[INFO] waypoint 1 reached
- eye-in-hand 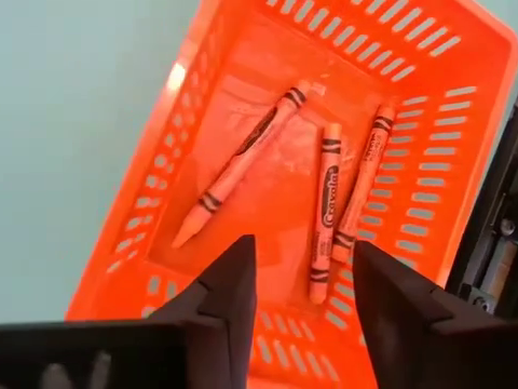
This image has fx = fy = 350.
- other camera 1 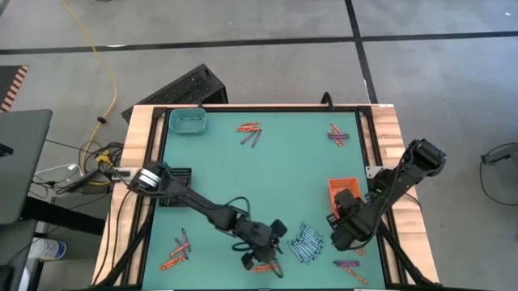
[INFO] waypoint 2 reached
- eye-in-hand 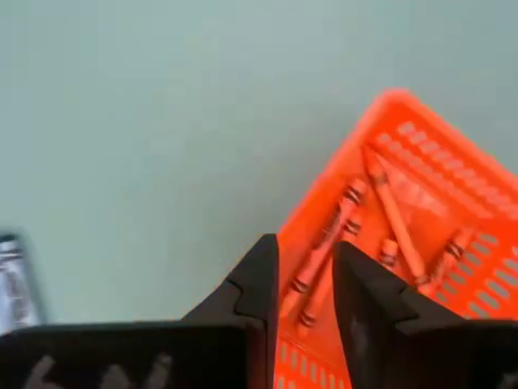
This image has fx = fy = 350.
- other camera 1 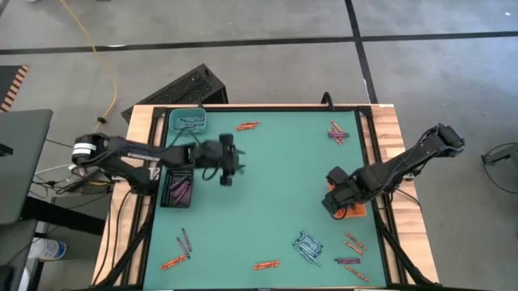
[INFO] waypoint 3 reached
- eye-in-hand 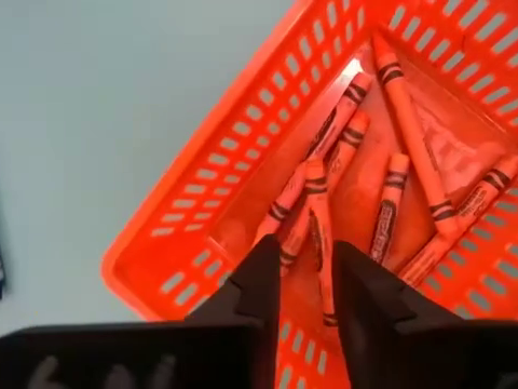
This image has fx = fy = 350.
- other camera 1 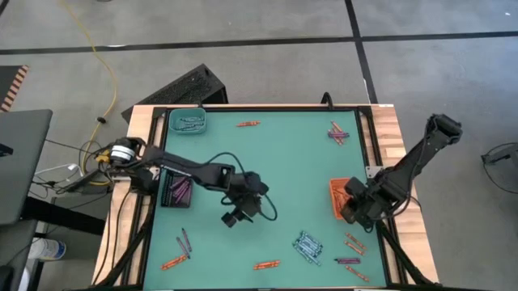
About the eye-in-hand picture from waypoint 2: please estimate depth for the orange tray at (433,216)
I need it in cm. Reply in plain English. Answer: Depth: 19.4 centimetres.
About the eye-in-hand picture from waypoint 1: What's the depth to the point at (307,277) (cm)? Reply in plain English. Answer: The depth is 16.8 centimetres.
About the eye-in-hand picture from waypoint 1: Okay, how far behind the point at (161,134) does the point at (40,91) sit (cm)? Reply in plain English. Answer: That's about 4.0 centimetres.
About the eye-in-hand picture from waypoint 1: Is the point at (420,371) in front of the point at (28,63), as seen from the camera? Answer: Yes.
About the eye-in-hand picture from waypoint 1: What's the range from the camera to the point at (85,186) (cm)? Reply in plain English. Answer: About 14.2 centimetres.
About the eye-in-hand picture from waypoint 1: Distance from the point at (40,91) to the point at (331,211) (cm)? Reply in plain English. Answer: About 12.9 centimetres.
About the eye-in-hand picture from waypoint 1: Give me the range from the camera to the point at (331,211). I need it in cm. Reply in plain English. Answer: 16.3 centimetres or so.
